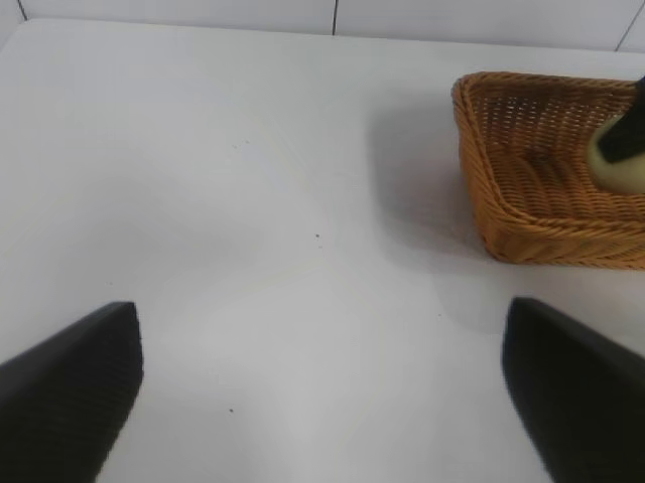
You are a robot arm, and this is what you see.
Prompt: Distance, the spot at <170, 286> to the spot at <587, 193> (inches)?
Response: I get 15.5 inches.

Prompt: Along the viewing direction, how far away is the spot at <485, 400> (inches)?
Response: 14.9 inches or so.

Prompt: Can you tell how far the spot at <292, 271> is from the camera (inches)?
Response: It's roughly 17.3 inches from the lens.

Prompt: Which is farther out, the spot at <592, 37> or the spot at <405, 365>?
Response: That would be the spot at <592, 37>.

